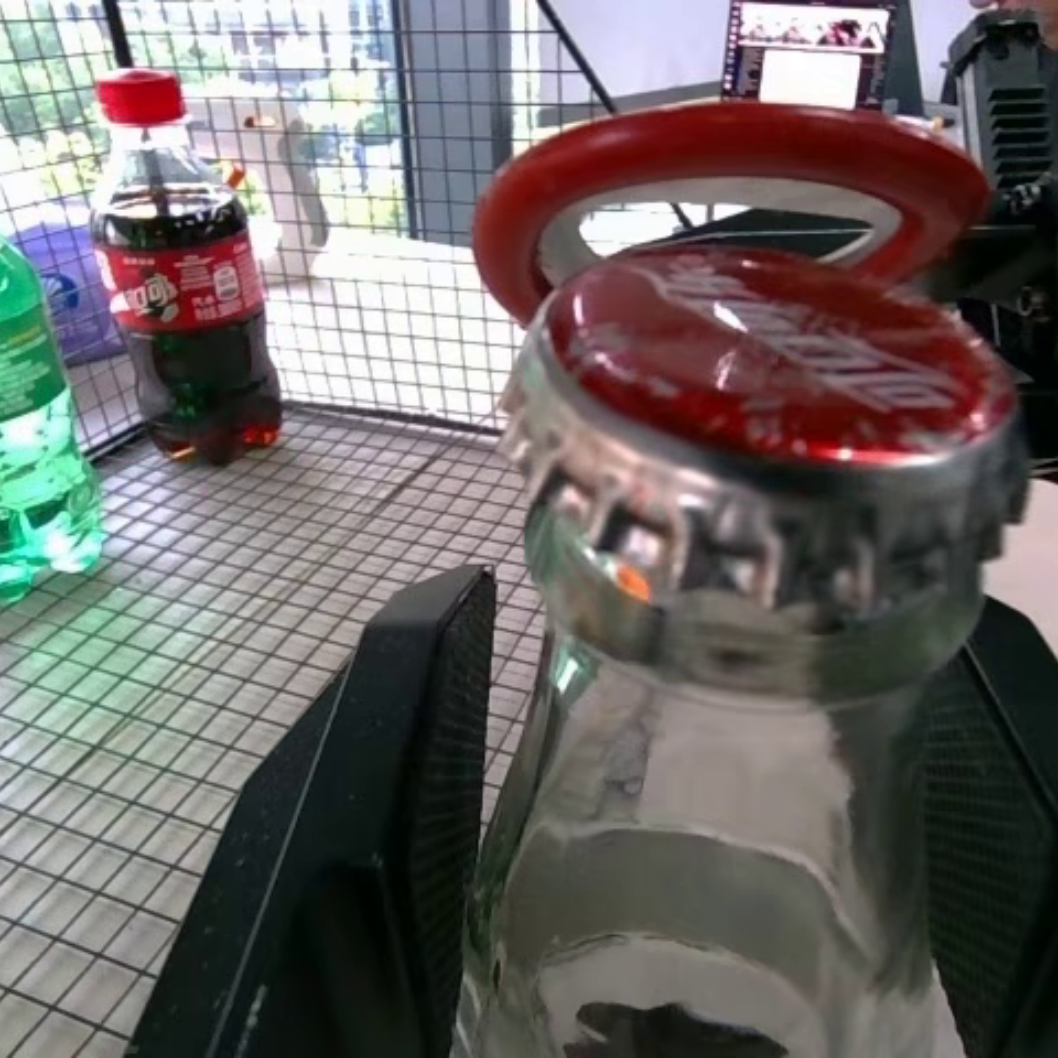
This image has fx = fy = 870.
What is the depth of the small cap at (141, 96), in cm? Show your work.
Actual size ~ 2.0 cm
Edge pixels: (141, 69), (141, 124)
Size in the image = 124 - 69 = 55 px
Depth = focal length * actual size / size in the image = 870 * 2.0 / 55 = 31.6 cm
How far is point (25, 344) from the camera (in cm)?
27.1
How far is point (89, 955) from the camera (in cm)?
19.8
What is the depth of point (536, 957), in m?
0.077
